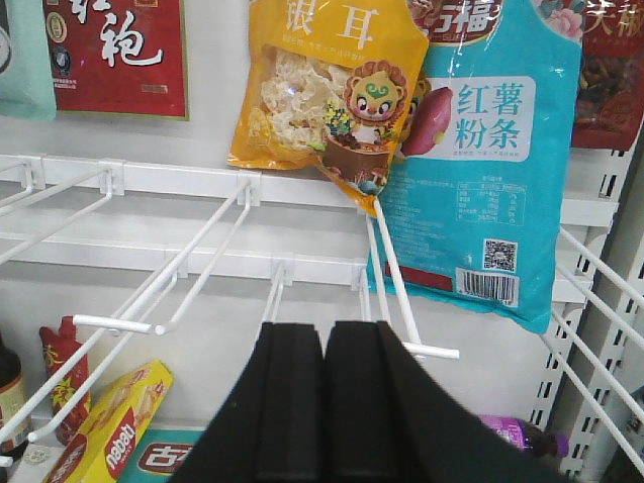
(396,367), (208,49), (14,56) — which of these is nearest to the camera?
(396,367)

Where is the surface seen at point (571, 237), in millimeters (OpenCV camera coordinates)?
(280, -4, 562)

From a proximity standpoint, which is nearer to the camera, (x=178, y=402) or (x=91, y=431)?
(x=91, y=431)

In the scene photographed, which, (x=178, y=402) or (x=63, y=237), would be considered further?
(x=178, y=402)

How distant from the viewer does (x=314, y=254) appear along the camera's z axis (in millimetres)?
596

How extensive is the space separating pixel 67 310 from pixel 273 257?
10.88 inches

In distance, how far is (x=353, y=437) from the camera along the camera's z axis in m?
0.079

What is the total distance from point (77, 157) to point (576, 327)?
651 millimetres

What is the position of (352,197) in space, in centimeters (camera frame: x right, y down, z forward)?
(3.0, -4.4, 49.1)

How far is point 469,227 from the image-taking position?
18.14 inches

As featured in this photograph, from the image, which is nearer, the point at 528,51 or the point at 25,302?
the point at 528,51

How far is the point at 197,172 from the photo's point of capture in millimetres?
541

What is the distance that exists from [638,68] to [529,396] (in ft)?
1.466

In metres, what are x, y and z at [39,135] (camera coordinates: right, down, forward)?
(-0.309, -0.116, 0.545)

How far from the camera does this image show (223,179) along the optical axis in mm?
543

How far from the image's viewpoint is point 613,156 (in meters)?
0.550

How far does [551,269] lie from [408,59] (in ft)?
0.740

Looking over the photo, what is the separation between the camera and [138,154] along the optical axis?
0.552 m

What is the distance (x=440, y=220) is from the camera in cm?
47.1

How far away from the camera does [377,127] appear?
45.2 centimetres

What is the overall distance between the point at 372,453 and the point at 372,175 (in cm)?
40.6

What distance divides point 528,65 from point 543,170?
0.087 m

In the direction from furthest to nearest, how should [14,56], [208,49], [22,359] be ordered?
[22,359]
[208,49]
[14,56]
